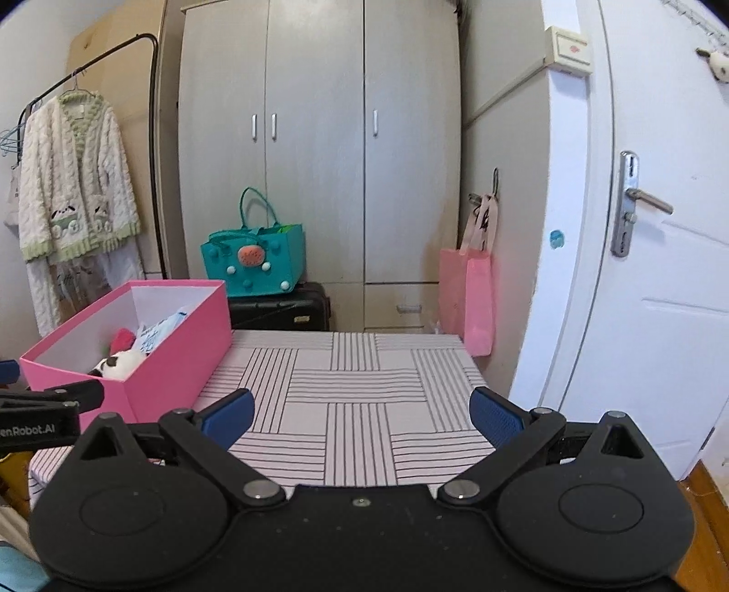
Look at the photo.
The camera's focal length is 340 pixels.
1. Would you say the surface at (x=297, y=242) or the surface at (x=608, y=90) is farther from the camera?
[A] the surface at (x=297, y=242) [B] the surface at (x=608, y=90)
[A] the surface at (x=297, y=242)
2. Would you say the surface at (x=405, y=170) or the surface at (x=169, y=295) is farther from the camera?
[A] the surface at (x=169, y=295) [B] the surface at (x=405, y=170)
[B] the surface at (x=405, y=170)
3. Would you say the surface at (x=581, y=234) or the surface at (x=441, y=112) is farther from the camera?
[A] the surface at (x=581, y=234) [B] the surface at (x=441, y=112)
[B] the surface at (x=441, y=112)
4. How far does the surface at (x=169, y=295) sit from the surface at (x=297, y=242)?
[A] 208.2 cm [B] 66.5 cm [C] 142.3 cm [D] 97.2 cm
[B] 66.5 cm
